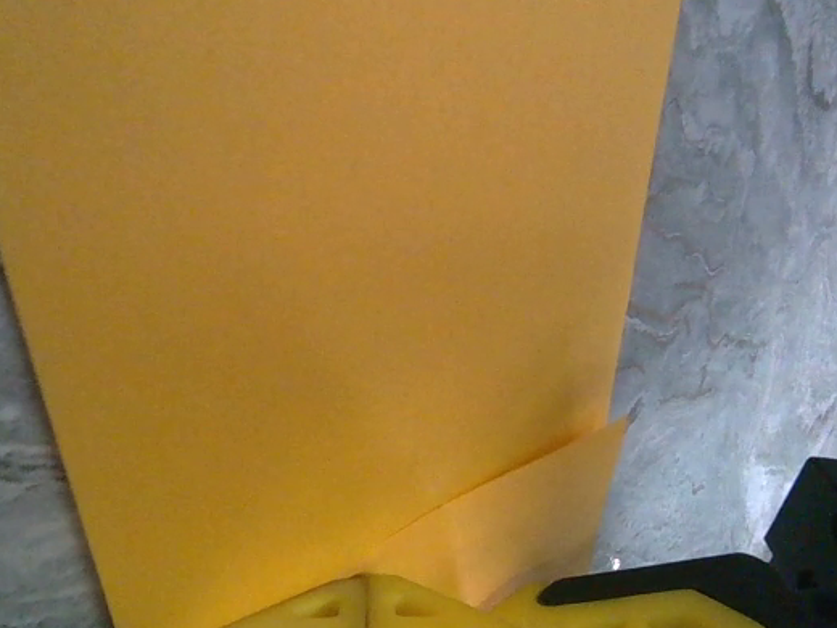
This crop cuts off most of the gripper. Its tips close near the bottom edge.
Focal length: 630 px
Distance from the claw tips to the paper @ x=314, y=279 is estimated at 2.0 in.
